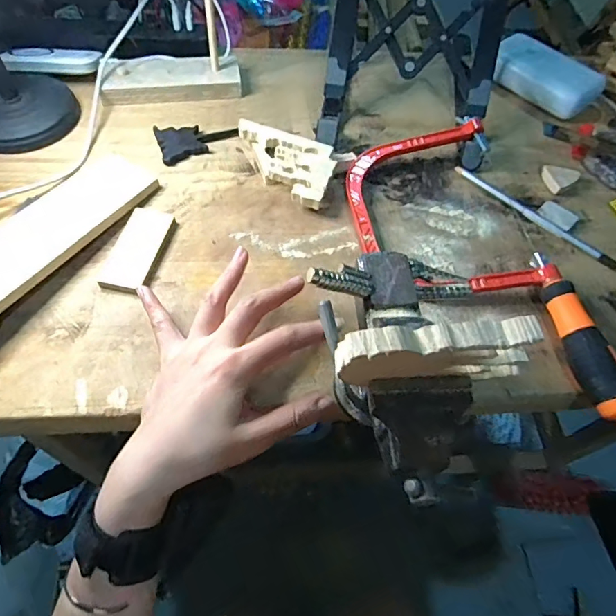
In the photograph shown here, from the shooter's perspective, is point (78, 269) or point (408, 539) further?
point (408, 539)

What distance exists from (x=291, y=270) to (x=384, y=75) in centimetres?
30.7

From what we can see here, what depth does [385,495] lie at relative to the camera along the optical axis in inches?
33.36

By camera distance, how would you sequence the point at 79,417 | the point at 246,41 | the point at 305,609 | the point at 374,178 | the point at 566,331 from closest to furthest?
the point at 79,417 < the point at 566,331 < the point at 374,178 < the point at 305,609 < the point at 246,41

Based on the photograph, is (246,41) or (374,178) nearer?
(374,178)

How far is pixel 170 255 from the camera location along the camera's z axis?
381 millimetres

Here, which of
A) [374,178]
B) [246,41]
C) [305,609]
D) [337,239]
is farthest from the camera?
[246,41]

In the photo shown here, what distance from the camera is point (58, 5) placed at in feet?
4.795

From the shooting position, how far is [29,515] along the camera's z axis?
624 mm

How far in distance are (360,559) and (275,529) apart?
16.4 centimetres

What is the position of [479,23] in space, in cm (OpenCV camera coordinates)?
(16.7, -27.7, 45.8)

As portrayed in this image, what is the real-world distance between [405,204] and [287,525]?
663 mm

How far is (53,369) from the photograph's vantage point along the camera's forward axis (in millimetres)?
320

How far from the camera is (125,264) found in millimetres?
369

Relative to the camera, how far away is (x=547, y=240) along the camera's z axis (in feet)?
1.372

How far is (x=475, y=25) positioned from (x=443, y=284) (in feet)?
1.024

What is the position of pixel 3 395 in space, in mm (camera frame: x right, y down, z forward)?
(-207, 60, 307)

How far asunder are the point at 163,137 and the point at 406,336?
0.353m

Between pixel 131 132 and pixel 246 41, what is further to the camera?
pixel 246 41

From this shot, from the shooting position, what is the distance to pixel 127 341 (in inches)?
13.20

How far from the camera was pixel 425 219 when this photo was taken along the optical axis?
42.1 cm

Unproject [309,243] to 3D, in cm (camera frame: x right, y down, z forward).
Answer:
(0.1, -5.6, 39.8)

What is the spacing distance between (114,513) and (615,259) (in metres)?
0.440
